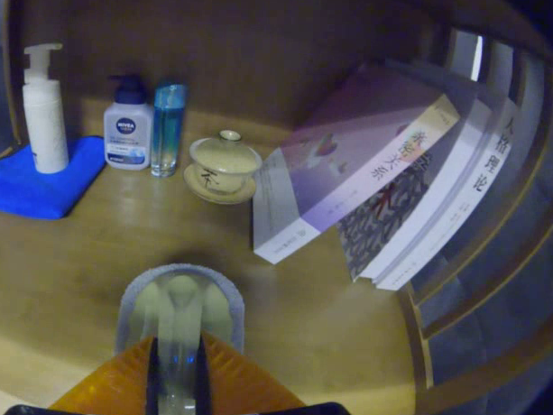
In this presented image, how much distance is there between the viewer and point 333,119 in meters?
0.280

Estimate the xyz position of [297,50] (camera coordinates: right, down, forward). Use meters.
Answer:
(0.041, -0.200, 0.283)

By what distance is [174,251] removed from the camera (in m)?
0.249

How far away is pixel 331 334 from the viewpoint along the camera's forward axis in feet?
0.747

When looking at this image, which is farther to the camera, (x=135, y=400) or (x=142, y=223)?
(x=142, y=223)

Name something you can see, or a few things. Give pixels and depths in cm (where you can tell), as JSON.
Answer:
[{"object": "clear glass", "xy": [179, 319]}, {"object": "tabletop", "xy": [24, 292], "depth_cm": 15.4}]

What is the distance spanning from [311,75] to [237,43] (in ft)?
0.300

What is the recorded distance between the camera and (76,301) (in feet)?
0.562

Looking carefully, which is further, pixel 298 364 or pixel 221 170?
pixel 221 170

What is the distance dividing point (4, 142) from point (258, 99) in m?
0.341

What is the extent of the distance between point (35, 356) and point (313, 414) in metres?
0.189

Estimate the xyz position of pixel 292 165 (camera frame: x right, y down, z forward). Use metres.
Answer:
(0.018, -0.049, 0.299)

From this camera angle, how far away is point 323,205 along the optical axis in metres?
0.228

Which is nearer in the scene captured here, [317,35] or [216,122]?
[317,35]

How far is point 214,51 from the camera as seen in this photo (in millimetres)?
276

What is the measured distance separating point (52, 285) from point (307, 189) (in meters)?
0.233

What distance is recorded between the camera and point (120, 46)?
0.826ft

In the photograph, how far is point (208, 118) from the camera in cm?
33.0
